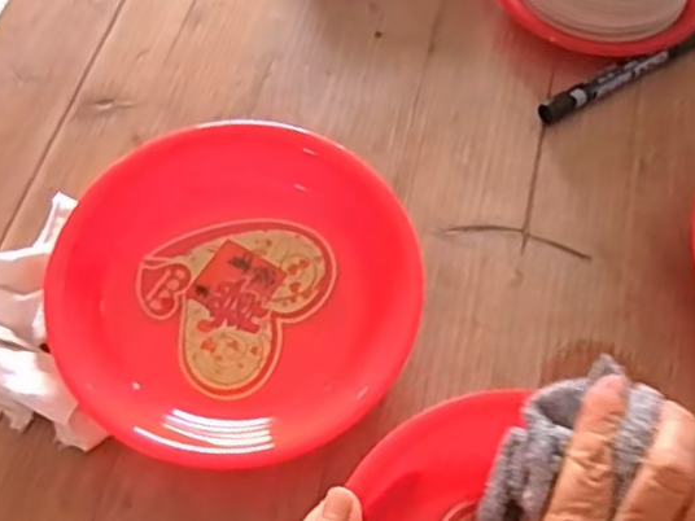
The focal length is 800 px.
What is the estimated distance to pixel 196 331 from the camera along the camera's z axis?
1.419ft

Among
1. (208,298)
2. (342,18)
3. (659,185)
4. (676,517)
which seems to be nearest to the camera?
(676,517)

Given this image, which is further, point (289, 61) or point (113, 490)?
point (289, 61)

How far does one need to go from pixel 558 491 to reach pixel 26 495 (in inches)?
10.21

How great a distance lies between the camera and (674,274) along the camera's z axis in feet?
1.509

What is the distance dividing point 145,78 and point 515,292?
27.3cm

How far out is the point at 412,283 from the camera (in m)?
0.420

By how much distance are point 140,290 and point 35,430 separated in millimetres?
91

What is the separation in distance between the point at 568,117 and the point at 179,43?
25.8 centimetres

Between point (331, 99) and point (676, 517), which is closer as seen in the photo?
point (676, 517)

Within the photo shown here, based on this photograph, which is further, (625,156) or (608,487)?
(625,156)

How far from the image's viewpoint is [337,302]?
17.26 inches

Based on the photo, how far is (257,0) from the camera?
1.807 feet

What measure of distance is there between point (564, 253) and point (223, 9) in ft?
0.922

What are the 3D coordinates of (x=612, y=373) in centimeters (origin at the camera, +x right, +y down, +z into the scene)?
(12.1, 5.2, 37.3)

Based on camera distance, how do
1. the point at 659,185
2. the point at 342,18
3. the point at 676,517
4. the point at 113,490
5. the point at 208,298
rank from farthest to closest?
1. the point at 342,18
2. the point at 659,185
3. the point at 208,298
4. the point at 113,490
5. the point at 676,517

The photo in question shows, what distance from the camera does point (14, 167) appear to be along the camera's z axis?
0.489 meters

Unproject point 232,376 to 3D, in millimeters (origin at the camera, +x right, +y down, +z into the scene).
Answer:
(-61, 62, 422)

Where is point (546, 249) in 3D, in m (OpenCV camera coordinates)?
(0.114, -0.006, 0.465)

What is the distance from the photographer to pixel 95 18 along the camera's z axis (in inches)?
21.43

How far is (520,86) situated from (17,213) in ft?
1.062

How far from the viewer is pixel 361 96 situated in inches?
20.28

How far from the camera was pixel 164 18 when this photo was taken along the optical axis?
543 millimetres
